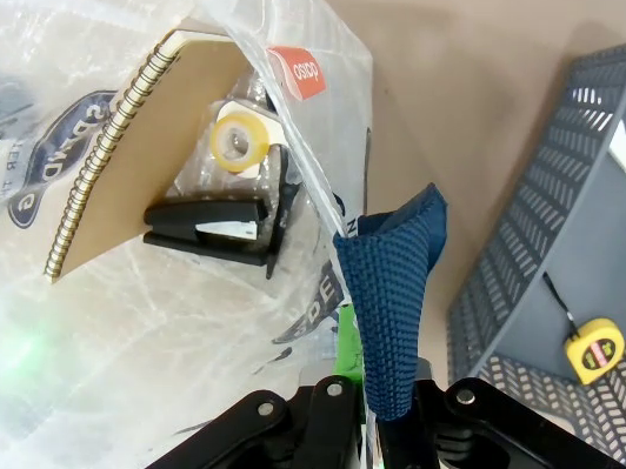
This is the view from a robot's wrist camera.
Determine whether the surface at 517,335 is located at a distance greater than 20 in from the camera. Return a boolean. false
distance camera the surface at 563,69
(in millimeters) 276 mm, roughly.
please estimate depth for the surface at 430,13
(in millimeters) 283 mm.
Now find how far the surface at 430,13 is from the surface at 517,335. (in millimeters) 274 mm
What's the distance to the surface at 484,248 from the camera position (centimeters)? 31.7 cm, roughly.
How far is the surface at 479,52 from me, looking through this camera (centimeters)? Approximately 28.5 cm.
